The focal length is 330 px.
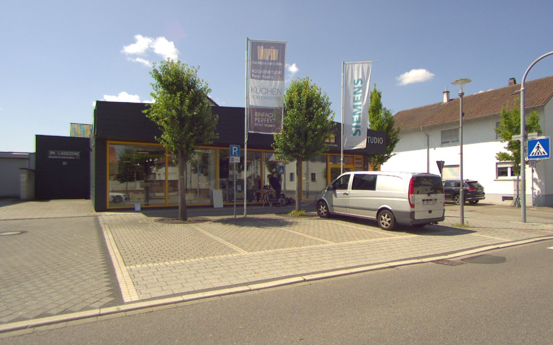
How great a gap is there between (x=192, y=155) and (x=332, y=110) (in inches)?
235

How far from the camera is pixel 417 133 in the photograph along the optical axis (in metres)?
31.1

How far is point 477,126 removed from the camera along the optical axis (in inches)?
1039

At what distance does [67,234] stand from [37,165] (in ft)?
52.5

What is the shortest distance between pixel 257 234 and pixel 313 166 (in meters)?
16.8

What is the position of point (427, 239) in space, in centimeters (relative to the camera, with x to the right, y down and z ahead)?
(407, 174, 892)

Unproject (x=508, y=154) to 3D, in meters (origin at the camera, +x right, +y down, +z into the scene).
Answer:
(15.90, -1.18, 22.78)

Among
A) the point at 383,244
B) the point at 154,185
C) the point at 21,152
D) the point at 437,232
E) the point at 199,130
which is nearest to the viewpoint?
the point at 383,244

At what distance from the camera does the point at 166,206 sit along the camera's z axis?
15.0 metres

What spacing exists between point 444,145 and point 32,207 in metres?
29.1

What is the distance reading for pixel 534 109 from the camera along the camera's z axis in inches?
909

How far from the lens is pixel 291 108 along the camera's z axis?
1347 centimetres

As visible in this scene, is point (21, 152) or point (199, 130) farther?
point (21, 152)

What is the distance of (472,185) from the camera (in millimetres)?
23858

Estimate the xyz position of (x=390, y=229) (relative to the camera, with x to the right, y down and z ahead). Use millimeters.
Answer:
(3615, 1722, 10449)

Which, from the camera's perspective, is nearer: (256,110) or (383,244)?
(383,244)

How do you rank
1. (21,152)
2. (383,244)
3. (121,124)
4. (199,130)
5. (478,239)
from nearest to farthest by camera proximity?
(383,244) < (478,239) < (199,130) < (121,124) < (21,152)

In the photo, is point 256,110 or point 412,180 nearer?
point 412,180

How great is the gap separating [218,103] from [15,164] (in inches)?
570

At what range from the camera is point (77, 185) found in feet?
71.0

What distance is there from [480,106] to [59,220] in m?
29.0

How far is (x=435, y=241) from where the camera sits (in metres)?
8.76

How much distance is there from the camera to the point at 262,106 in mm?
13427
